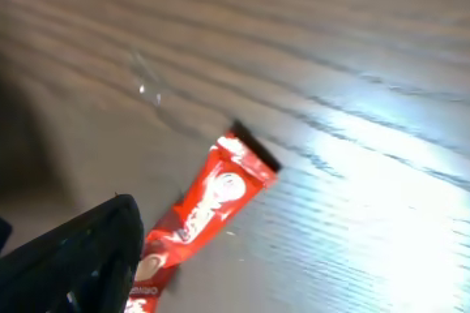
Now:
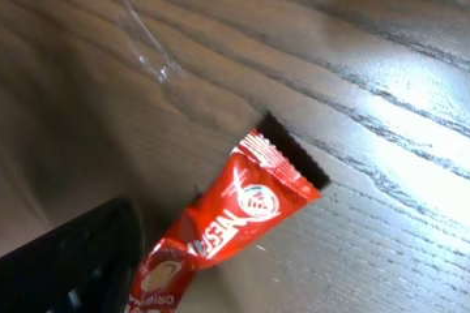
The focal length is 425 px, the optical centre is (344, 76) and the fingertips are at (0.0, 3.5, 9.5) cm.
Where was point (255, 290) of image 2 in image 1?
[223, 271]
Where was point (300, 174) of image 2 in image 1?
[261, 161]
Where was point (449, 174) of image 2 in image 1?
[379, 155]
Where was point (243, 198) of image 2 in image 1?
[218, 185]
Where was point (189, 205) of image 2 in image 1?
[174, 199]
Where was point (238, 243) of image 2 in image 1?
[214, 224]
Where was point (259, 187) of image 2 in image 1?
[230, 174]
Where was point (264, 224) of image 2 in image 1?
[234, 205]
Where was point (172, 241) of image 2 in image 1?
[160, 232]
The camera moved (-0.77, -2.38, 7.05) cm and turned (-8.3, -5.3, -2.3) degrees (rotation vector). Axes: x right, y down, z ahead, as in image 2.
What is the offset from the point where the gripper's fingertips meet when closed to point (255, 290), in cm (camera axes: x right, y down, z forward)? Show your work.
Match in image 1: (223, 271)
Lens distortion: small
With the camera's turn undone = (223, 271) rotated by (8.3, 5.3, 2.3) degrees = (264, 194)
Shift in y = 194 - 290 = -96 px
Pixels from centre = 194 - 76 = 118 px
Depth = (focal length · move down - pixels from centre · move ahead) / shift = (425 · (-2.38) - 118 · 7.05) / (-96) = (-1011.5 - 831.9) / (-96) = -1843.4 / (-96) = 19.2 cm
Right of the camera = (x - centre x) · depth / focal length = (255 - 344) · 19.2 / 425 = -4.0 cm
Down from the camera = (y - centre y) · depth / focal length = (290 - 76) · 19.2 / 425 = 9.7 cm
Offset = (right, down, depth) - fingertips = (-4.0, 9.7, 19.2) - (0.0, 3.5, 9.5) = (-4.0, 6.2, 9.7) cm
Would the fingertips close on that exact spot? no
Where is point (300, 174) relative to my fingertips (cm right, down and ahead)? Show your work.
Match in image 1: (261, 161)
Lens distortion: small
With the camera's turn undone = (261, 161) rotated by (8.3, 5.3, 2.3) degrees = (300, 95)
Shift in y = 95 - 174 = -79 px
Pixels from centre = 95 - 76 = 19 px
Depth = (focal length · move down - pixels from centre · move ahead) / shift = (425 · (-2.38) - 19 · 7.05) / (-79) = (-1011.5 - 133.95) / (-79) = -1145.45 / (-79) = 14.5 cm
Right of the camera = (x - centre x) · depth / focal length = (300 - 344) · 14.5 / 425 = -1.5 cm
Down from the camera = (y - centre y) · depth / focal length = (174 - 76) · 14.5 / 425 = 3.3 cm
Offset = (right, down, depth) - fingertips = (-1.5, 3.3, 14.5) - (0.0, 3.5, 9.5) = (-1.5, -0.2, 5.0) cm
Would the fingertips close on that exact spot? no
